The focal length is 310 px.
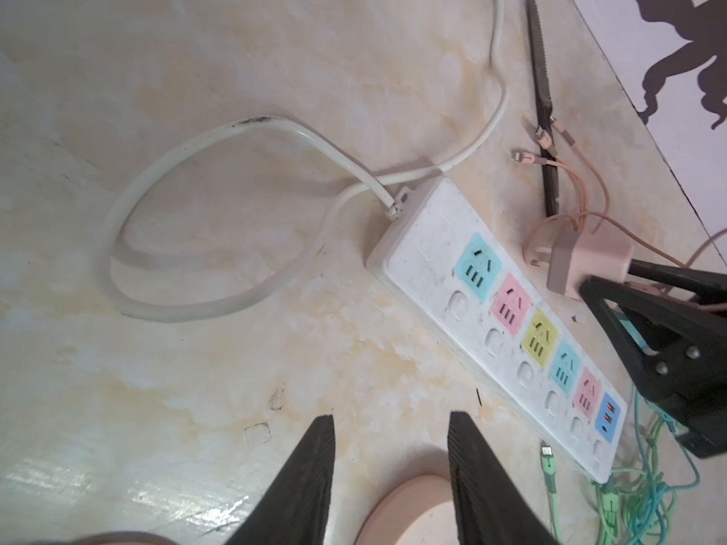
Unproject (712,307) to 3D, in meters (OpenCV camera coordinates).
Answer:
(0.222, 0.021, 0.175)

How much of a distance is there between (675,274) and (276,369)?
0.27m

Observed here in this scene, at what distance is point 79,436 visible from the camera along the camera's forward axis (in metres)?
0.15

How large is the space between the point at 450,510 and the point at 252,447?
0.424 feet

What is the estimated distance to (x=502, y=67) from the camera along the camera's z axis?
260 millimetres

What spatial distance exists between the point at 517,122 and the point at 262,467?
1.043 ft

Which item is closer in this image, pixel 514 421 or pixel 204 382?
pixel 204 382

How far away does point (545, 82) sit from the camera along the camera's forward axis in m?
0.28

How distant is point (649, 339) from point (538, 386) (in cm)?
8.0

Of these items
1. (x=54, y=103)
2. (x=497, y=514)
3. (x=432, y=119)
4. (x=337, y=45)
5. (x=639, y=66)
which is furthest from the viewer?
(x=639, y=66)

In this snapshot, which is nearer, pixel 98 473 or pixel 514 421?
pixel 98 473

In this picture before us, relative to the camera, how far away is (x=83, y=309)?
0.15 m

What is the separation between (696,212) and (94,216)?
0.80 meters

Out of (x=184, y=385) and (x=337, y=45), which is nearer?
(x=184, y=385)

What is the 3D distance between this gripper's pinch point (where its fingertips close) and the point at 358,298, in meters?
0.11

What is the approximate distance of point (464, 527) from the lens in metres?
0.08

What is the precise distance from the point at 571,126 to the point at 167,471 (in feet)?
1.38

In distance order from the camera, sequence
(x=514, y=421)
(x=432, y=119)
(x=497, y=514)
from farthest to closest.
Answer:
(x=514, y=421) > (x=432, y=119) > (x=497, y=514)

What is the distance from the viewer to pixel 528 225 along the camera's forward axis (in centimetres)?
27.3

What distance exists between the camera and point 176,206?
0.528 ft

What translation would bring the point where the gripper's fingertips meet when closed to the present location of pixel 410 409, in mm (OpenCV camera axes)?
(27, 44, 122)

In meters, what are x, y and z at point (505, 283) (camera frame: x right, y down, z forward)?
(0.106, 0.007, 0.218)

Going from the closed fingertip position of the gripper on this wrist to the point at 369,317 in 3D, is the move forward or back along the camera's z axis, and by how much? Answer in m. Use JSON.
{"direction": "forward", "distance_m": 0.109}

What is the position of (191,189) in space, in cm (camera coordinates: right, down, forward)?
(-8.7, -4.1, 16.4)

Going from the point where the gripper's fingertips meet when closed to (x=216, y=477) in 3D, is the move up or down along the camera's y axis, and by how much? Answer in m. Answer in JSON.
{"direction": "down", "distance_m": 0.052}

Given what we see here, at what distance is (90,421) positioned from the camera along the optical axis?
0.15 meters

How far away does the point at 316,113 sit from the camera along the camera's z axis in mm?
190
